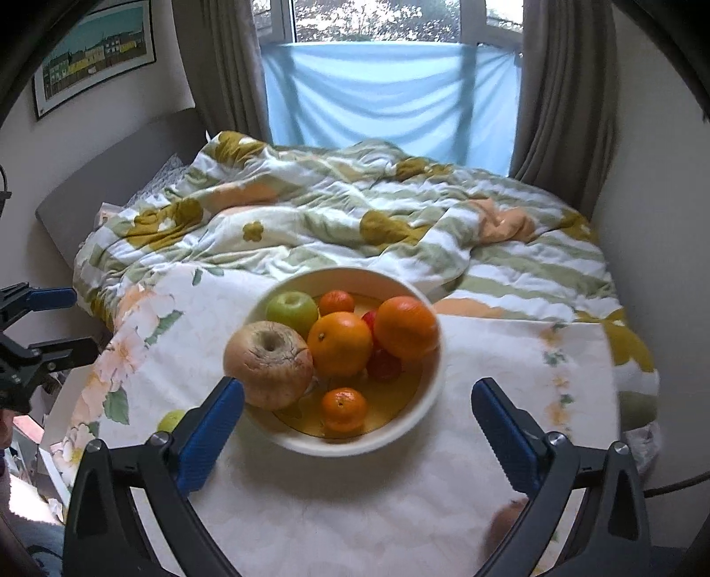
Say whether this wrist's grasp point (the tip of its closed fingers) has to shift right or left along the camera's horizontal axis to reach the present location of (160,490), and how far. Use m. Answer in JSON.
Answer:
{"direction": "left", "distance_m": 0.049}

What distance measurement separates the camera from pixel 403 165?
94.3 cm

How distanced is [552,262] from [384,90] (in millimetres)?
1100

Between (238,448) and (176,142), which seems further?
(176,142)

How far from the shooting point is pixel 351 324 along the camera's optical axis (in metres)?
0.221

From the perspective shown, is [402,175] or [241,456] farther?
[402,175]

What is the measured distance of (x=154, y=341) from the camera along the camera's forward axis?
28.6 centimetres

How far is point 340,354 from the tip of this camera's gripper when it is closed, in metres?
0.083

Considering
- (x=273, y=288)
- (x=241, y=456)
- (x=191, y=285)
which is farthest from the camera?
(x=191, y=285)

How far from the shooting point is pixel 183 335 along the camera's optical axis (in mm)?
291

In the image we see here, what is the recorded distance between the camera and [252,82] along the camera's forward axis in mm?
953

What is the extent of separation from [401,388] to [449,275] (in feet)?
1.233

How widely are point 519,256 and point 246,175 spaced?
35.45 inches

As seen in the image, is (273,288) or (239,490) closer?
(239,490)

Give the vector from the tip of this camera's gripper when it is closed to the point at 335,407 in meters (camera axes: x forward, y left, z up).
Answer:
(0.069, 0.016, -0.043)

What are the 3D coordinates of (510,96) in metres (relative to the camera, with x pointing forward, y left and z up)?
(0.838, -0.723, 0.969)

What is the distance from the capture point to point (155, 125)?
89.7cm

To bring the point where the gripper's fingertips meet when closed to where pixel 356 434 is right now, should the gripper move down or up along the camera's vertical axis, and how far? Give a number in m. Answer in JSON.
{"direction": "down", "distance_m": 0.071}

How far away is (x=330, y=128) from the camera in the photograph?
1.256 meters

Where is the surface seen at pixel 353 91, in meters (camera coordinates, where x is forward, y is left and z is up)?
(1.070, 0.009, 1.070)

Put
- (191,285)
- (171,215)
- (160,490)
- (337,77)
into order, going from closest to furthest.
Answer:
1. (160,490)
2. (191,285)
3. (171,215)
4. (337,77)

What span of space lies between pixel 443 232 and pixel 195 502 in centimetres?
66.3

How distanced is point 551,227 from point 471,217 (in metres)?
0.336

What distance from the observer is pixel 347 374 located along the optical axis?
8.59 inches

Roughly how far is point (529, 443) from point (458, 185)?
942mm

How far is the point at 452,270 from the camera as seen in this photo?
0.560 m

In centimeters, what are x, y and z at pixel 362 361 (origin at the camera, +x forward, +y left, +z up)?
(21.8, -0.6, -4.7)
